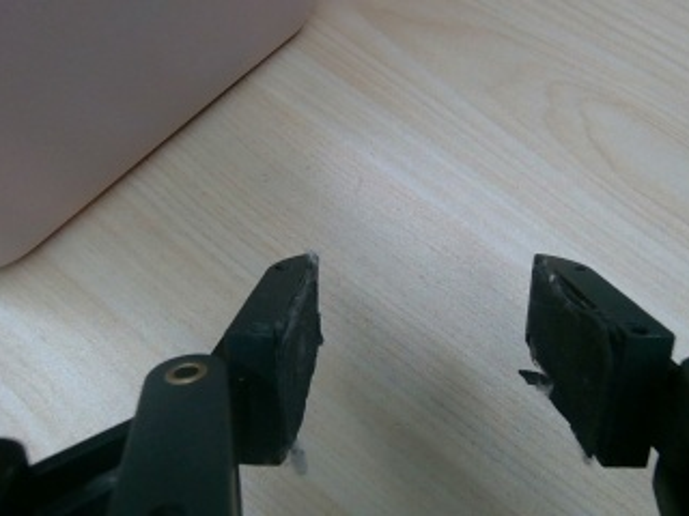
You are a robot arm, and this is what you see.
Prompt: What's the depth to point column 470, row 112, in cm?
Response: I'd estimate 15.6cm.

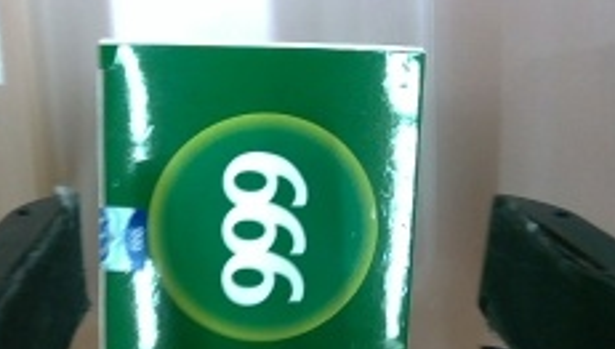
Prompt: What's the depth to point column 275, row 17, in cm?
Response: I'd estimate 20.5cm.

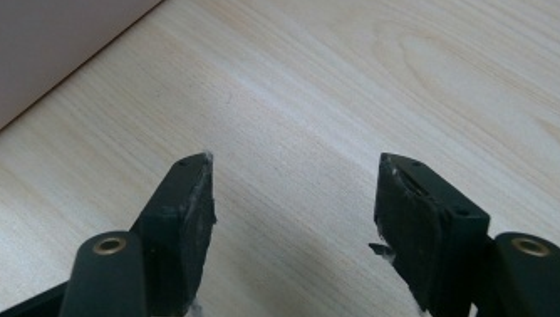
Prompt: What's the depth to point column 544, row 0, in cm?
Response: I'd estimate 19.3cm.

